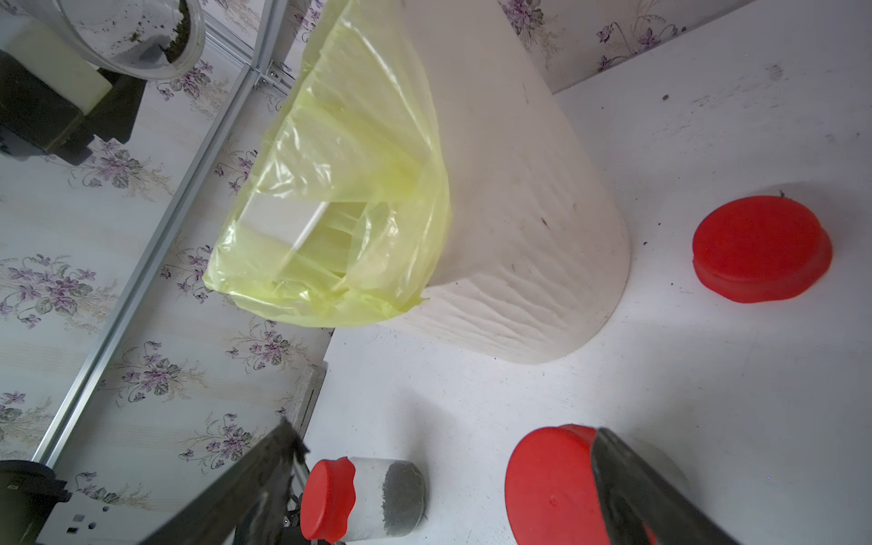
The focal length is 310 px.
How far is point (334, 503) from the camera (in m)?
0.305
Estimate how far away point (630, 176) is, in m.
0.335
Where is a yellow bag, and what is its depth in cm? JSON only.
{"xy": [349, 148], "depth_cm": 11.8}
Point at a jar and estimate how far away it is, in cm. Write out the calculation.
Position in the image: (364, 496)
Edges: (301, 500), (425, 500)
Size in the image = 425 - 301 = 124 px
Real size ≈ 14.0 cm
Depth = focal length · real size / size in the image = 310 · 14.0 / 124 = 35.0 cm
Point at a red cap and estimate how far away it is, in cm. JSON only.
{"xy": [552, 502], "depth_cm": 15.6}
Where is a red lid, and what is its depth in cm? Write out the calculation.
Position in the image: (761, 243)
Edges: (756, 196), (767, 300)
Size in the image = √((767 - 756)² + (300 - 196)²) = 105 px
Real size ≈ 7.0 cm
Depth = focal length · real size / size in the image = 310 · 7.0 / 105 = 20.7 cm
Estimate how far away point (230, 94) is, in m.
0.668
